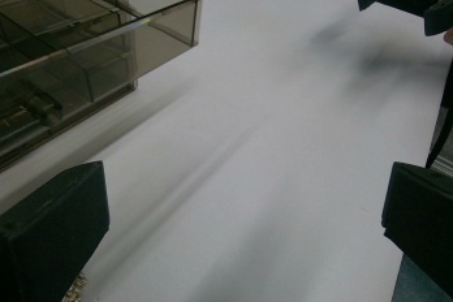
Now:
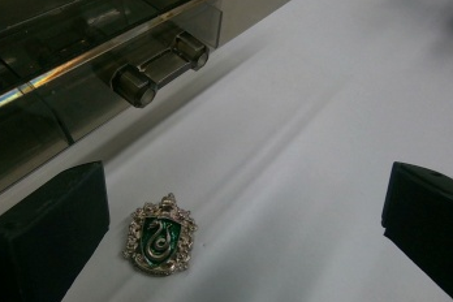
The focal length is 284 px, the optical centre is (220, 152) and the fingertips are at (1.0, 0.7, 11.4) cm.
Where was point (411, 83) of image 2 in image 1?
[327, 120]
